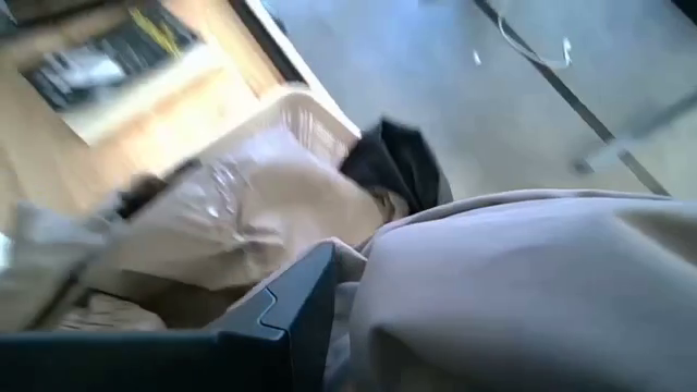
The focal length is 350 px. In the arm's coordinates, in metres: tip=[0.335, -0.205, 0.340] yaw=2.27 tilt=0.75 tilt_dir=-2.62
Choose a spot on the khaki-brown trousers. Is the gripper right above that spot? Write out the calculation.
Khaki-brown trousers: at (523, 284)
Going straight down, the gripper lands at: (312, 315)
Offset right in the picture ≈ 0.020 m
Offset up in the picture ≈ -0.013 m (as if seen from straight overhead; perspective puts the point's pixel above the landing spot)
Picture right, in the arm's axes = (cos(yaw), sin(yaw)) = (cos(2.27), sin(2.27)) = (-0.644, 0.765)
Picture up, in the arm's axes = (-sin(yaw), cos(yaw)) = (-0.765, -0.644)
Move = offset right × picture right + offset up × picture up = 0.020 × (-0.644, 0.765) + (-0.013) × (-0.765, -0.644) = (-0.003, 0.024) m
Target = tip + move = (0.335, -0.205) + (-0.003, 0.024) = (0.332, -0.181) m
Distance to move = √((-0.003)² + 0.024²) = 0.024 m
Lined up (within 0.02 m)? 0.024 ≥ 0.02, so no
